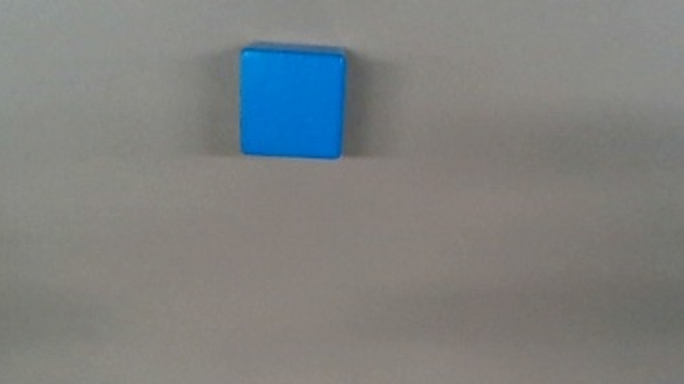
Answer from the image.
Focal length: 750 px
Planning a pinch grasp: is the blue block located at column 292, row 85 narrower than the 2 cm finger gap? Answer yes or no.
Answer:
no
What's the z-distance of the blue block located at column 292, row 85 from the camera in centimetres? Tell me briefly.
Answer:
About 35.5 cm from the camera.
